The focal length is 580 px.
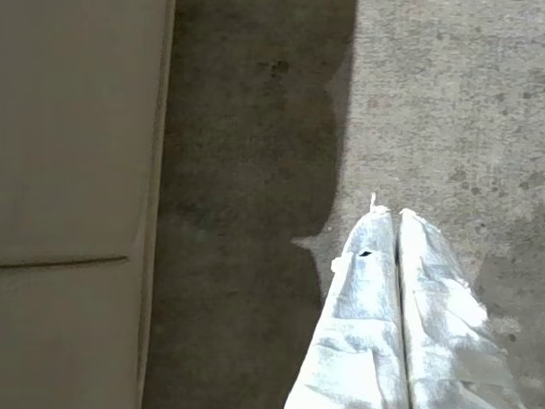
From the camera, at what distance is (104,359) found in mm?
358

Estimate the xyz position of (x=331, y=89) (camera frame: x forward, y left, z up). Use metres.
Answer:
(0.575, -0.058, 0.110)

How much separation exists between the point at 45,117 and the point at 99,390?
171 mm

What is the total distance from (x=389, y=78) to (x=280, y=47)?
110 mm

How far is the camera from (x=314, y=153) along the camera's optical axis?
572mm

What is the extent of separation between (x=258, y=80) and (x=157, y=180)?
7.78 inches

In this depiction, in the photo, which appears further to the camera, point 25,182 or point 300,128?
point 300,128

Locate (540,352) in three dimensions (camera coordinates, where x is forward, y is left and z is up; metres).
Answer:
(0.528, -0.258, -0.142)

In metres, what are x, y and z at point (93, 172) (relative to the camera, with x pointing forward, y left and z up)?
(0.317, 0.092, 0.015)

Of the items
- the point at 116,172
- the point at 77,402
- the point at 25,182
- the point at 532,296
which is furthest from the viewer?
the point at 532,296

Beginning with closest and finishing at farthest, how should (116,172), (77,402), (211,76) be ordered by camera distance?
(77,402)
(116,172)
(211,76)

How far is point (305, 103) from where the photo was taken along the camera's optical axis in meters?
0.577

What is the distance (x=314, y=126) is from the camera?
1.884ft

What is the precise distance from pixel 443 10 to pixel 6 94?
450 millimetres

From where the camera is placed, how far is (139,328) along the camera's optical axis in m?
0.418

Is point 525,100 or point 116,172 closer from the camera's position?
point 116,172

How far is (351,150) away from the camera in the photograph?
0.568 metres

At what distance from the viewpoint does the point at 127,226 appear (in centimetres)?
38.7

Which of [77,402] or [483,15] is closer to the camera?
[77,402]

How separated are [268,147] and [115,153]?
0.252 meters

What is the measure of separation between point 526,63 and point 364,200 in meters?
0.204

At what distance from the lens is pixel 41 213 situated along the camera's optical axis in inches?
10.76

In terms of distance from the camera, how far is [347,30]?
1.892 ft
